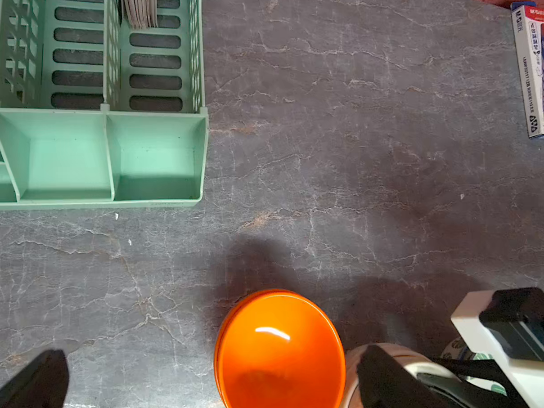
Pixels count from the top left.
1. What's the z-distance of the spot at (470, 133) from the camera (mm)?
466
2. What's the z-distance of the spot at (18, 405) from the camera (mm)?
64
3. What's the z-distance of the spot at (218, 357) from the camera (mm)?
248
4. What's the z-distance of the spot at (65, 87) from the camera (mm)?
280
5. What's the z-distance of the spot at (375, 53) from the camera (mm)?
429
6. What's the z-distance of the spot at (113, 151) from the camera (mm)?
249
